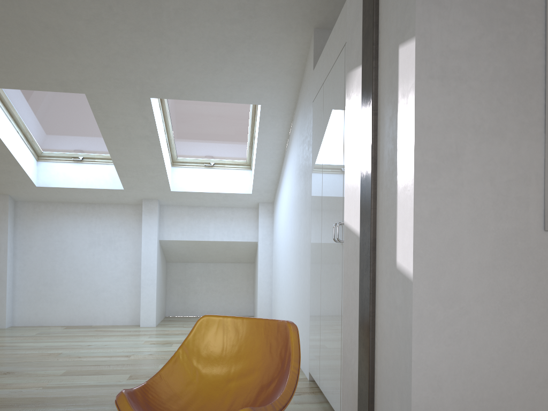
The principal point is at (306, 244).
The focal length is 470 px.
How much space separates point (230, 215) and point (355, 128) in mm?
4970

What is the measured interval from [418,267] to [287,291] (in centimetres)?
389

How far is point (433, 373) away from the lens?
1303 millimetres

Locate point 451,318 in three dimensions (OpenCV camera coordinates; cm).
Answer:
(40, 20, 131)

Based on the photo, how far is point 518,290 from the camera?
135 centimetres

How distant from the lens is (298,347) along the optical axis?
6.82ft

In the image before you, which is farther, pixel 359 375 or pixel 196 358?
pixel 196 358

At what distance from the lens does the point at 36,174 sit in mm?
5963

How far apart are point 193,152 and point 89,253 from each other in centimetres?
201

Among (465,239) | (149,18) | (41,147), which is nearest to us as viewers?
(465,239)

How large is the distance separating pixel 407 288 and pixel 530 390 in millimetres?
456

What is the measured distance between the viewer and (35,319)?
20.7 ft

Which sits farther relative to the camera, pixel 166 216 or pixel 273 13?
pixel 166 216

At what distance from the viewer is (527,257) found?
1352 millimetres

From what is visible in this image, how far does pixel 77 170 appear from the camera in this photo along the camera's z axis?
238 inches

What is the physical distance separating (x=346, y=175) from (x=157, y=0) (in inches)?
97.7

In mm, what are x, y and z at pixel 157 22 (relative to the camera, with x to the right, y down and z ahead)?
(-1177, -1746, 3732)

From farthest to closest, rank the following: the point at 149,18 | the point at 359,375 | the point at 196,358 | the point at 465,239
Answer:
the point at 149,18
the point at 196,358
the point at 359,375
the point at 465,239

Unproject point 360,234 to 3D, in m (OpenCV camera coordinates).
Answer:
(0.20, -0.04, 1.75)

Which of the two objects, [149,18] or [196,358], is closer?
[196,358]

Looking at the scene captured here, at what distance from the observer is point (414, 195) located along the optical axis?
130cm

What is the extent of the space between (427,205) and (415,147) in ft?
0.53

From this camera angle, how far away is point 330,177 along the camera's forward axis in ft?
10.2
